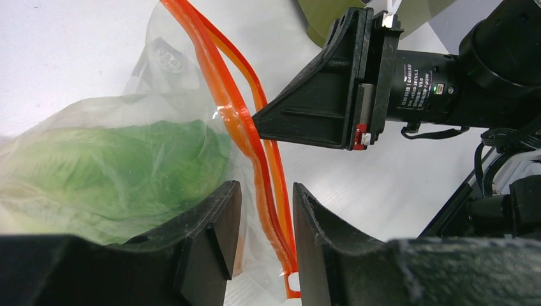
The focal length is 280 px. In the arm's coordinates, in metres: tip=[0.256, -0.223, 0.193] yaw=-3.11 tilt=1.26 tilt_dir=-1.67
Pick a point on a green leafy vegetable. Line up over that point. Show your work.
Green leafy vegetable: at (76, 188)
Where the gripper would land: (208, 222)
Error right in the image ≈ -0.128 m
Error up in the image ≈ 0.022 m
Image right, in the arm's axes = (cos(yaw), sin(yaw)) = (cos(-3.11), sin(-3.11)) = (-1.000, -0.032)
Image up, in the arm's axes = (-sin(yaw), cos(yaw)) = (0.032, -1.000)
Move = error right × image right + error up × image up = -0.128 × (-1.000, -0.032) + 0.022 × (0.032, -1.000) = (0.129, -0.018) m
Target = tip + move = (0.256, -0.223) + (0.129, -0.018) = (0.385, -0.241) m
Length of the move = √(0.129² + (-0.018)²) = 0.130 m
Already lined up (within 0.02 m)? 0.130 ≥ 0.02, so no
